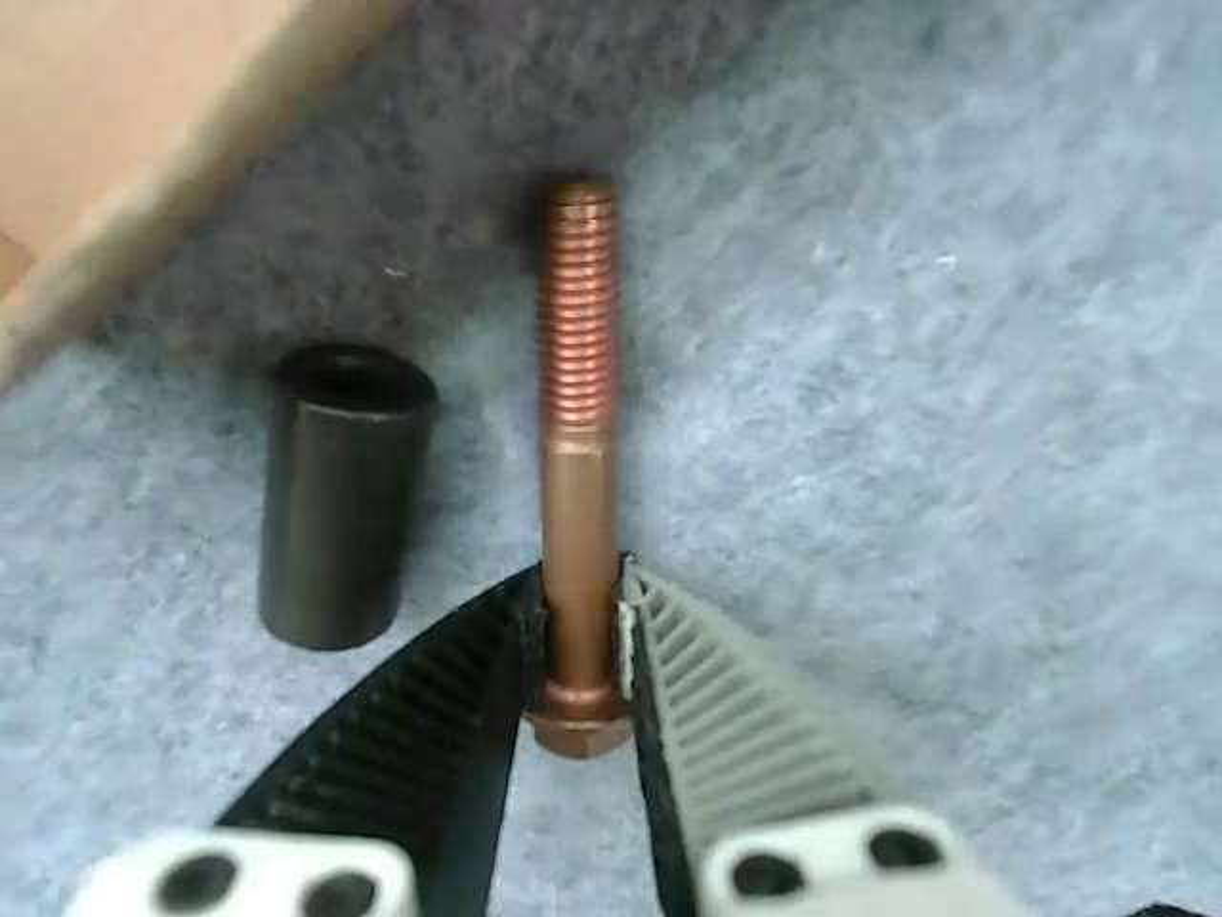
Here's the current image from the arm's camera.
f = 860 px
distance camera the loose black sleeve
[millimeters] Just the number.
97
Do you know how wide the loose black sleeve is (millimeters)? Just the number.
18
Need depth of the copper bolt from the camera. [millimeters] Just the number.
101
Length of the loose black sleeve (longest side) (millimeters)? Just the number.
38
